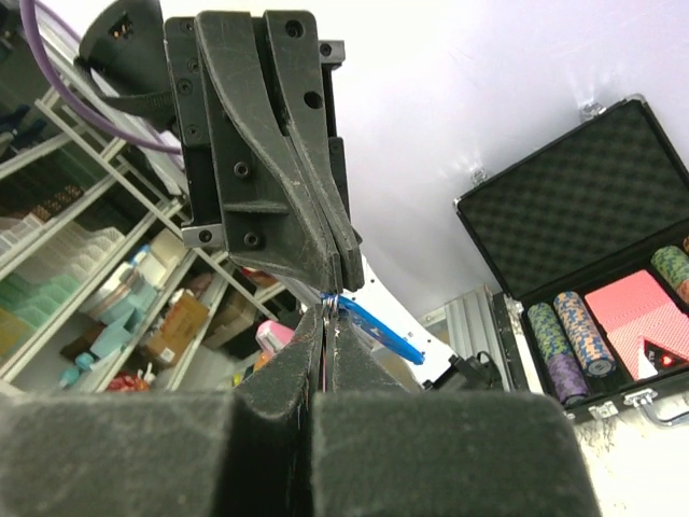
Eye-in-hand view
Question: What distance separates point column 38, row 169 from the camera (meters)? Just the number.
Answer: 2.184

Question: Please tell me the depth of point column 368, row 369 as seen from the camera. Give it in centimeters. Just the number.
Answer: 8.9

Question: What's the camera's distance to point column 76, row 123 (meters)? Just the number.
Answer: 2.364

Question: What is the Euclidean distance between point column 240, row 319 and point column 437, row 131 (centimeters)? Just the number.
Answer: 227.4

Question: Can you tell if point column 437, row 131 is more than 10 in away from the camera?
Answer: yes

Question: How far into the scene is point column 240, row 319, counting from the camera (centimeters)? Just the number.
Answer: 271.3

